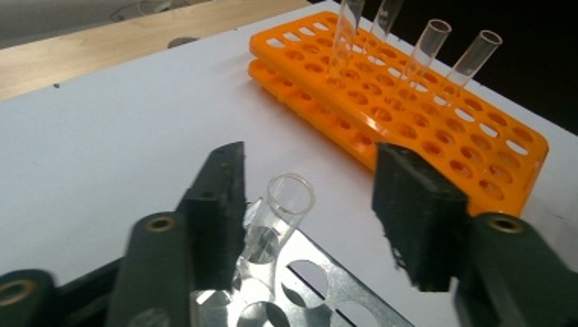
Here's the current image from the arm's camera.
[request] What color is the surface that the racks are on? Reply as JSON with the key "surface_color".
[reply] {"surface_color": "white"}
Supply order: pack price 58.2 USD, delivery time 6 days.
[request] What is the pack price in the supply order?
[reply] 58.2 USD
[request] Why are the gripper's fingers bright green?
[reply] They aren't green; they're black.
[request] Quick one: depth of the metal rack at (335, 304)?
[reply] 12 centimetres.
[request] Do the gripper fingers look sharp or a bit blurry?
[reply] A bit blurry
